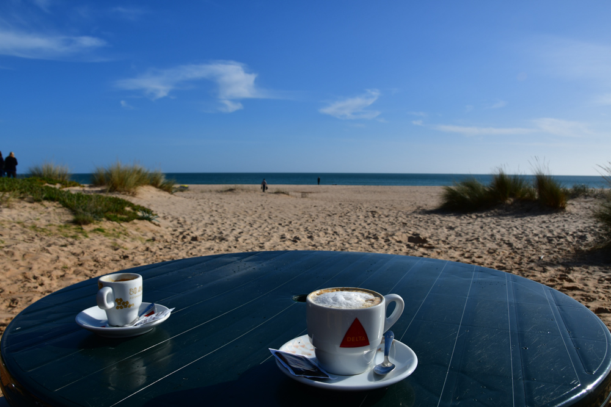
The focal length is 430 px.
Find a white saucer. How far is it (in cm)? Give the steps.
Position in the image: (356, 380)
Edge pixels: (275, 363), (415, 369)
Span in the image = sqrt((415 - 275)^2 + (369 - 363)^2) = 140 px
Actual span ≈ 14.3 cm
Depth = focal length * actual span / span in the image = 430 * 14.3 / 140 = 43.9 cm
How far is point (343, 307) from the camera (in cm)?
43.3
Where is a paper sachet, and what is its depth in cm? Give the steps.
Position in the image: (300, 365)
Edge pixels: (269, 351), (336, 378)
Span in the image = sqrt((336 - 269)^2 + (378 - 351)^2) = 72 px
Actual span ≈ 7.5 cm
Depth = focal length * actual span / span in the image = 430 * 7.5 / 72 = 44.8 cm
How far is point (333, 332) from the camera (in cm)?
43.4
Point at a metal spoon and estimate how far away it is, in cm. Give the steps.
Position in the image: (387, 350)
Edge pixels: (382, 374), (390, 331)
Span in the image = sqrt((390 - 382)^2 + (374 - 331)^2) = 44 px
Actual span ≈ 4.7 cm
Depth = focal length * actual span / span in the image = 430 * 4.7 / 44 = 45.9 cm
